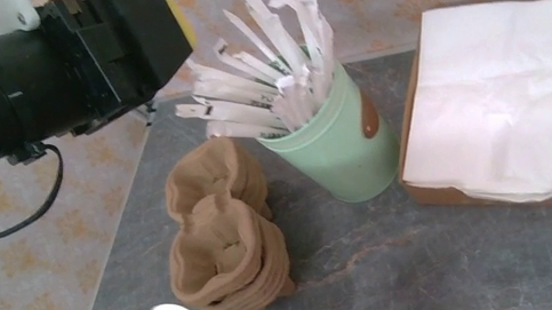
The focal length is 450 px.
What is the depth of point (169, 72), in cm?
27.0
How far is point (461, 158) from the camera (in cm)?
42.7
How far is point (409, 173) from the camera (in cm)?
44.3
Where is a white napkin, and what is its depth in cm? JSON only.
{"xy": [529, 101], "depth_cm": 41.8}
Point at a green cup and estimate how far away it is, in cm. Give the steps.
Position in the image: (328, 149)
Edges: (309, 176), (375, 112)
Apparent size = sqrt((375 - 309)^2 + (176 - 112)^2) = 92 px
Physical size: about 9.5 cm
Distance from the camera = focal length * physical size / apparent size = 450 * 9.5 / 92 = 46.5 cm
